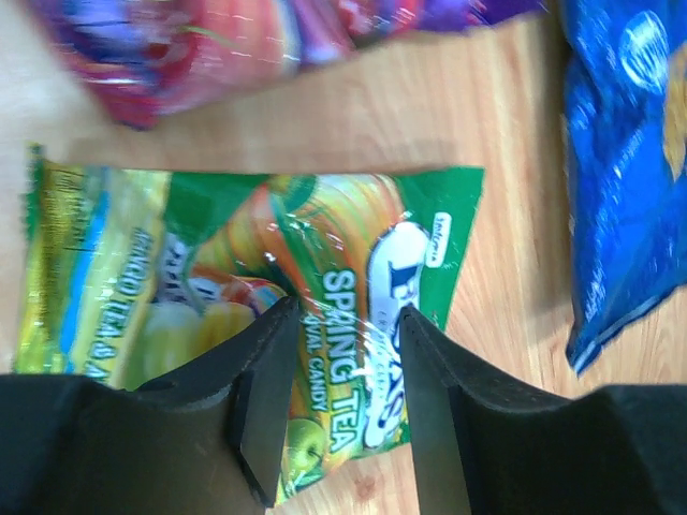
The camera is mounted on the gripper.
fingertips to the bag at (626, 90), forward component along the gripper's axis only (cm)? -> 8.2cm.
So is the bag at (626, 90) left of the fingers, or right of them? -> Right.
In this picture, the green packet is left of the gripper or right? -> Left.
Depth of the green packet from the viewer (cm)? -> 13.2cm.
